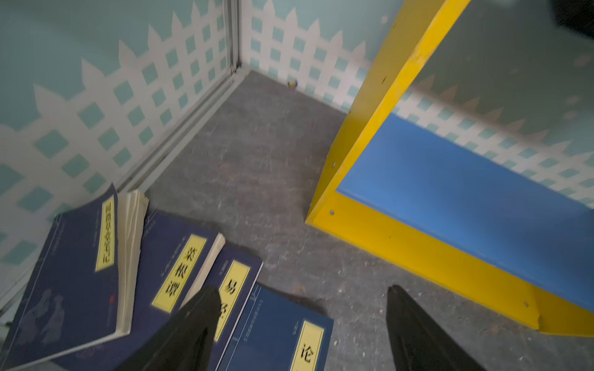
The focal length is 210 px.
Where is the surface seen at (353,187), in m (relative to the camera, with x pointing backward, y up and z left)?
(-0.289, -0.010, -0.073)

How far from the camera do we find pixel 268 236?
0.37 metres

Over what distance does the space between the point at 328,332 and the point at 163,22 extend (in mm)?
548

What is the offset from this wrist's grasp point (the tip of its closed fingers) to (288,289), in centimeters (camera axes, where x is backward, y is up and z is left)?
(-24.5, -11.8, 2.0)

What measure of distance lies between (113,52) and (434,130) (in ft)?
2.36

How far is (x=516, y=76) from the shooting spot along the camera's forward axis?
448mm

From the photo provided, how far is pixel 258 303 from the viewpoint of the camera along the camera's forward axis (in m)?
0.31

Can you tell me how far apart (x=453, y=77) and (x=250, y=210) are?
1.770ft

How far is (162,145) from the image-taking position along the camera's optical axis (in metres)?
0.45

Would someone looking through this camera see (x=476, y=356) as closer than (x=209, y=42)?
Yes

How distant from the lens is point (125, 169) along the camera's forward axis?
0.41 meters

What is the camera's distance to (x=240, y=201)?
0.39 metres

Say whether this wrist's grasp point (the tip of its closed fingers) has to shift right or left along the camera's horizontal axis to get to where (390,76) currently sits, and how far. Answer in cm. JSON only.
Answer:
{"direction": "right", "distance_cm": 7.9}

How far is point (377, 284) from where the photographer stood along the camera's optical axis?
14.79 inches

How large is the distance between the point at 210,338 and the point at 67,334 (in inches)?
11.96

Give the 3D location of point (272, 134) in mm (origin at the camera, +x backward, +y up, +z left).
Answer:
(-491, 100, 68)

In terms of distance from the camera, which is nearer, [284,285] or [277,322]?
[277,322]

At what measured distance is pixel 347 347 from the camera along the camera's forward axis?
320 mm

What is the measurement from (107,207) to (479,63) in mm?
745

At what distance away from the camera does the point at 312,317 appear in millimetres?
305

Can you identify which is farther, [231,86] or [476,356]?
[231,86]

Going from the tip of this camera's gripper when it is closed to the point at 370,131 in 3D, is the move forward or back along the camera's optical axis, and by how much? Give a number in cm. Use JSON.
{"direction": "forward", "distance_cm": 10.7}

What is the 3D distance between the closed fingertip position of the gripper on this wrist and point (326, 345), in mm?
251

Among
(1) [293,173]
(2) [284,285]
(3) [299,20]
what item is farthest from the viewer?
(3) [299,20]

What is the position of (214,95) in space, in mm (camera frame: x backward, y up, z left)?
(-553, 211, 232)

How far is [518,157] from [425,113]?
281 mm

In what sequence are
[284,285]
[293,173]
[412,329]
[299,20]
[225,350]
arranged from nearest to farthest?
[412,329]
[225,350]
[284,285]
[293,173]
[299,20]
